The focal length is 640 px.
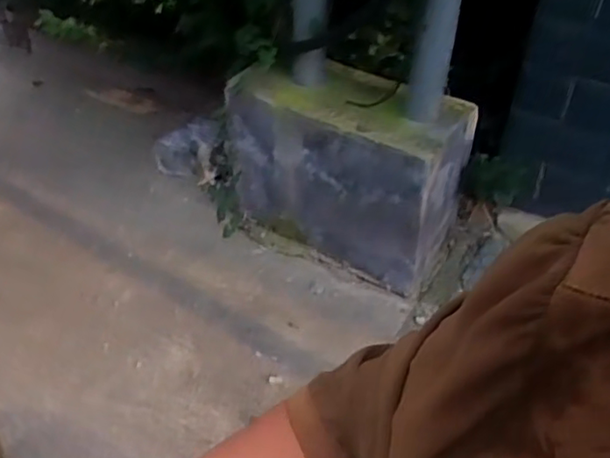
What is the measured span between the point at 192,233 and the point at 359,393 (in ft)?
5.67

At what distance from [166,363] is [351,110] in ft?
2.66

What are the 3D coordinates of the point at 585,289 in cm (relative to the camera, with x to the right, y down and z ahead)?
(9.2, 2.0, 20.9)

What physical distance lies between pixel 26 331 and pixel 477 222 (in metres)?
1.35

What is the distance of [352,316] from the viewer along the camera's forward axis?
1.72 meters

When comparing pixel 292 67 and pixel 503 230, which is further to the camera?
pixel 503 230

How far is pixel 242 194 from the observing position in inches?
75.45

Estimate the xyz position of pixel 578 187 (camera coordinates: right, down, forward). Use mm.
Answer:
(823, -126, 1920)

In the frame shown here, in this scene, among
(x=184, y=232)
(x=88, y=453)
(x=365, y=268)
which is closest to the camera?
(x=88, y=453)

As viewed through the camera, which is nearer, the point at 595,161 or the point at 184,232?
the point at 595,161

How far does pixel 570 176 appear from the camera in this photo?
1.89 m

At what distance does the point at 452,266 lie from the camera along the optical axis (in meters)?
1.83

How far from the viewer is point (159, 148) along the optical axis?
2.28 metres

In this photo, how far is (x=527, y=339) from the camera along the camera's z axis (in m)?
0.22

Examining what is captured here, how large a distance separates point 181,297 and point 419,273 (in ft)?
2.22

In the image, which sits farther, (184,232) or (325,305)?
(184,232)

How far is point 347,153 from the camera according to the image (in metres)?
1.58

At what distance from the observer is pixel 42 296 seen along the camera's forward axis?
188.8 centimetres

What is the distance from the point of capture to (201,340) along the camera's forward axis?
1.69 metres

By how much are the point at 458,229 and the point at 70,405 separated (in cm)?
120.1

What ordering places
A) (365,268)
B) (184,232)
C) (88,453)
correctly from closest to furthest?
(88,453)
(365,268)
(184,232)

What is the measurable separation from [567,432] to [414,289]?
61.22 inches

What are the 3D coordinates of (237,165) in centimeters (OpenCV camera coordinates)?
(-19.6, -18.6, 186.1)
